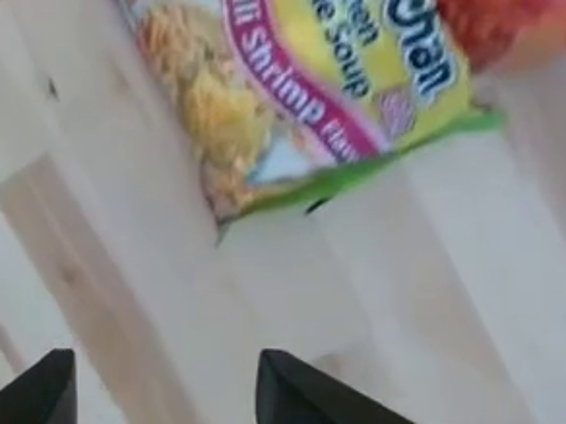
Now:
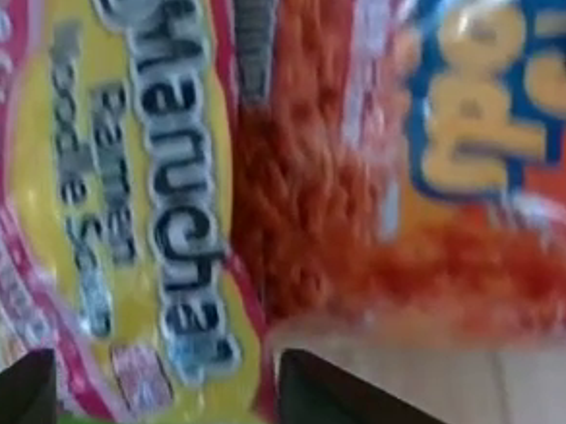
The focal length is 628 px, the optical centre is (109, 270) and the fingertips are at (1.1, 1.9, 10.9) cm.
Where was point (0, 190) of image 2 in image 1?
[270, 32]
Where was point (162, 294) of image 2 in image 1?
[401, 48]
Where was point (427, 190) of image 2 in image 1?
out of view
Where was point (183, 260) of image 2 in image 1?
[412, 22]
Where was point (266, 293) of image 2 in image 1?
[456, 33]
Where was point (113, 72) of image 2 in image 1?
out of view
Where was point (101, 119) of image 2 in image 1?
out of view
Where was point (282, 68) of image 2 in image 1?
out of view
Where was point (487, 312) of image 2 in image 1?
out of view
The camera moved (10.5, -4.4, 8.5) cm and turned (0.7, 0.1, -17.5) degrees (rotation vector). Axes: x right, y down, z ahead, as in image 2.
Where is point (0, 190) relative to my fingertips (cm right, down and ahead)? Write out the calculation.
Match in image 1: (270, 32)
Lens distortion: small
Without the rotation = (270, 32) rotated by (-0.7, -0.1, 17.5) degrees = (331, 100)
Disparity in x = 331 - 0 = 331 px
Pixels from centre = 331 - 109 = 222 px
Depth = (focal length * move right - pixels from centre * move ahead) / disparity = (628 * 10.5 - 222 * 8.5) / 331 = (6594 - 1887) / 331 = 4707 / 331 = 14.2 cm
Right of the camera = (x - centre x) * depth / focal length = (0 - 109) * 14.2 / 628 = -2.5 cm
Down from the camera = (y - centre y) * depth / focal length = (190 - 270) * 14.2 / 628 = -1.8 cm
Offset = (right, down, depth) - fingertips = (-2.5, -1.8, 14.2) - (1.1, 1.9, 10.9) = (-3.6, -3.7, 3.3) cm
Between the fingers? no
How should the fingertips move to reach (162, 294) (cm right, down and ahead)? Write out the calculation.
Match in image 1: (401, 48)
Lens distortion: small
Without the rotation = (401, 48) rotated by (-0.7, -0.1, 17.5) degrees = (451, 154)
Disparity in x = 451 - 162 = 289 px
Pixels from centre = 451 - 109 = 342 px
Depth = (focal length * move right - pixels from centre * move ahead) / disparity = (628 * 10.5 - 342 * 8.5) / 289 = (6594 - 2907) / 289 = 3687 / 289 = 12.8 cm
Right of the camera = (x - centre x) * depth / focal length = (162 - 109) * 12.8 / 628 = 1.1 cm
Down from the camera = (y - centre y) * depth / focal length = (294 - 270) * 12.8 / 628 = 0.5 cm
Offset = (right, down, depth) - fingertips = (1.1, 0.5, 12.8) - (1.1, 1.9, 10.9) = (0.0, -1.4, 1.9) cm
Between the fingers? no
